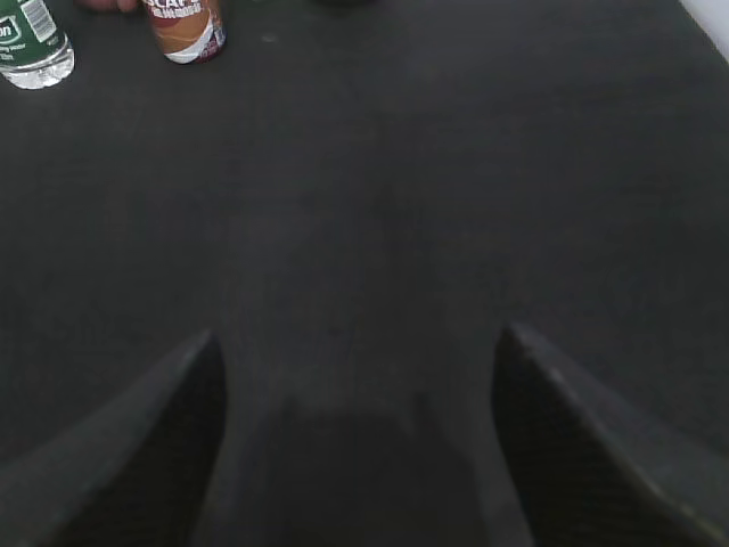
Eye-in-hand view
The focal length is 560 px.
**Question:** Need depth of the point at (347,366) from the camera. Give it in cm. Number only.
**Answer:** 26.5

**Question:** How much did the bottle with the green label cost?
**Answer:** The photo can't show its price.

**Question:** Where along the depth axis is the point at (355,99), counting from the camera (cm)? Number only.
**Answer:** 38.6

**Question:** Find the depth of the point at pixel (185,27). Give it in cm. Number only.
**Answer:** 37.7

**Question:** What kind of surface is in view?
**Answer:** A dark, nearly black flat surface.

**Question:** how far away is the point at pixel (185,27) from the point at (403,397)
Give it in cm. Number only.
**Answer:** 28.4

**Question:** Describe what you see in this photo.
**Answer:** A dark, mostly empty surface fills the view, with a few things cut off along the top edge. At the top left are the bottom of a clear bottle with a green label and a brown container with white lettering, with what looks like part of a hand between them. Two blurry dark gripper fingers show at the bottom.

